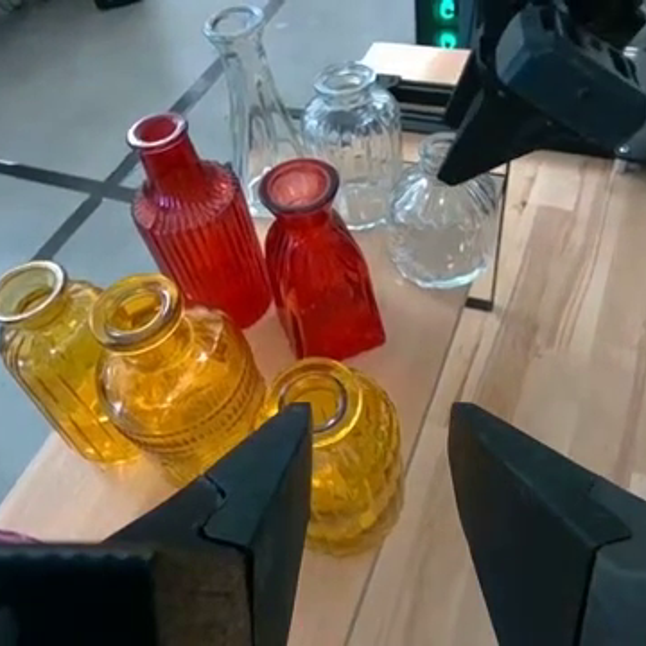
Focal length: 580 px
Should a gripper that must stay clear of the amber vase at column 38, row 305 avoid moving left from the red vase at column 191, row 207, as seen by the camera?
yes
Is the amber vase at column 38, row 305's pixel column index in the image higher than the red vase at column 191, row 207's?
no
